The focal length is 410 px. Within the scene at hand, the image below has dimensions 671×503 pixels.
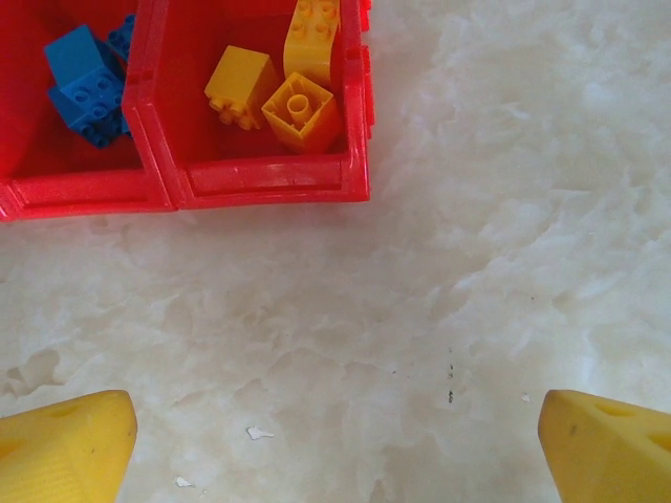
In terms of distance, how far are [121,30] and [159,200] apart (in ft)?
0.444

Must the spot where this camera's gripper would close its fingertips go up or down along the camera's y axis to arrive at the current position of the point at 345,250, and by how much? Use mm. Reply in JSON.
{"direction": "up", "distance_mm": 38}

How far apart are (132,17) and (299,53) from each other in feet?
0.410

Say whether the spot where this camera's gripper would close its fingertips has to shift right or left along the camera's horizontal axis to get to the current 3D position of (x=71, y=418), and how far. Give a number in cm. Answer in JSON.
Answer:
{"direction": "left", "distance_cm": 5.0}

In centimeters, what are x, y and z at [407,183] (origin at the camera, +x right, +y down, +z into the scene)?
(4.6, -4.7, 26.7)

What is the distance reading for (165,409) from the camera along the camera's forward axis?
0.254 metres

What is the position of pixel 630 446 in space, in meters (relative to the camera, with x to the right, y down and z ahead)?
(0.048, 0.031, 0.067)

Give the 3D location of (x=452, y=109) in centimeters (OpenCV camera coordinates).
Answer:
(7.8, -9.8, 27.6)

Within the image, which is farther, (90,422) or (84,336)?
(84,336)

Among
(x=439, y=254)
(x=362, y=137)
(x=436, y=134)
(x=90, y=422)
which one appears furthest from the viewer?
(x=436, y=134)

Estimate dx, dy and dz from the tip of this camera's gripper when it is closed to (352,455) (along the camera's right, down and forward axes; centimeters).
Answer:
(0.9, 7.6, 13.7)

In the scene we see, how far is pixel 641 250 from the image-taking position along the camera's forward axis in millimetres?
233

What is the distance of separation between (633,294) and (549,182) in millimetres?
79

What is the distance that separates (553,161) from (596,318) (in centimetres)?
9.8

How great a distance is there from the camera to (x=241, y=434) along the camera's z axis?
0.243 meters

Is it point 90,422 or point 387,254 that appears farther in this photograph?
point 387,254

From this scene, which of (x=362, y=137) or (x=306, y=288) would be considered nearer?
(x=362, y=137)

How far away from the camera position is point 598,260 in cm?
23.6

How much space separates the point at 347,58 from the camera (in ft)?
0.675

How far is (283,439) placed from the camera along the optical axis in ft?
0.781

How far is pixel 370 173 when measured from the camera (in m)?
0.273

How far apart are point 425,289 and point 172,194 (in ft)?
0.534

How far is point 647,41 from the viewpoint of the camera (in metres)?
0.266

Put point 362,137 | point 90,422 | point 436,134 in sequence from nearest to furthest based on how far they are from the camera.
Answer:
point 90,422 < point 362,137 < point 436,134

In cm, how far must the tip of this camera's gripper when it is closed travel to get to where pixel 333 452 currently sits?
15.8

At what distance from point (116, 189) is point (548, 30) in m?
0.305

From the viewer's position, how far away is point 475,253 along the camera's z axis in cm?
24.9
